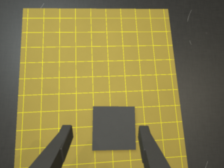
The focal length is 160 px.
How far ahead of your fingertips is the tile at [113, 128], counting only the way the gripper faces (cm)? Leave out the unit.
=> 6.5
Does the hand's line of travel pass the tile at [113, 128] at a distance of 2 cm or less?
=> nope
